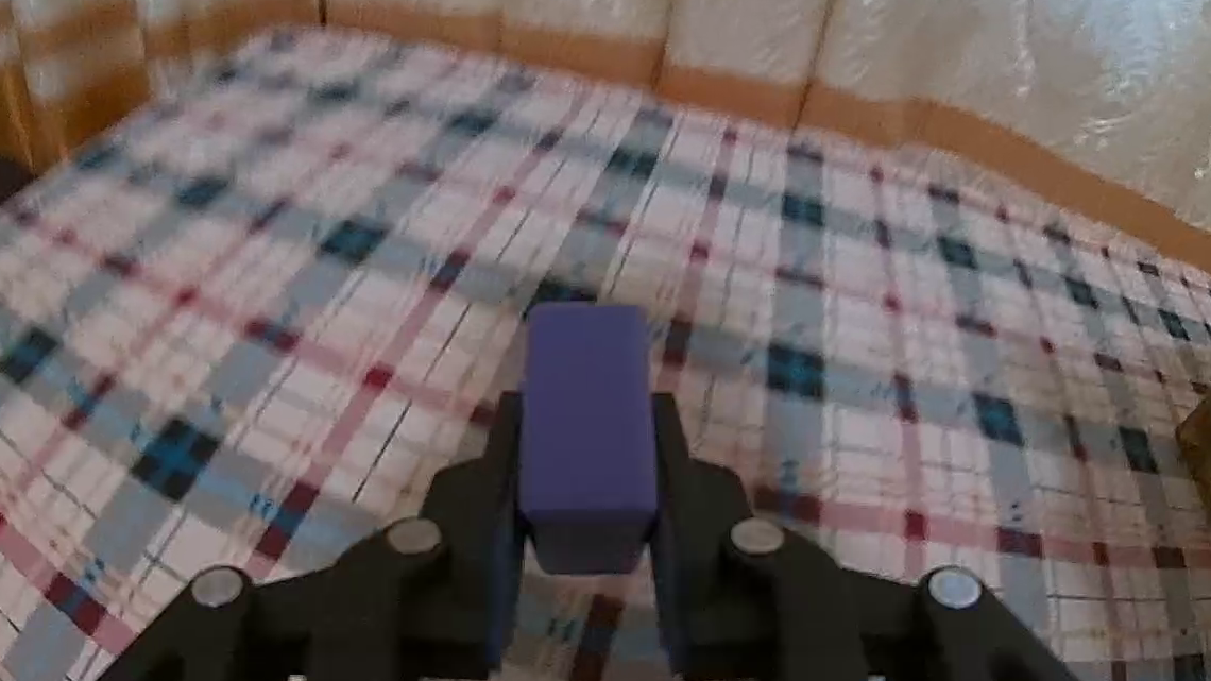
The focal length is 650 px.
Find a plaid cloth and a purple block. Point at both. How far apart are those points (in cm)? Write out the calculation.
Plaid cloth: at (223, 340), depth: about 18.8 cm
Purple block: at (590, 450), depth: about 9.2 cm
Difference in the image plane: about 11.9 cm
Depth difference = 18.8 - 9.2 = 9.6 cm
Distance = sqrt(difference in the image plane^2 + depth difference^2) = sqrt(11.9^2 + 9.6^2) = 15.3 cm
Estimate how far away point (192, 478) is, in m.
0.148
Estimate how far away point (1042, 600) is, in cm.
14.1
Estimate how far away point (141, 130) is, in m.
0.285
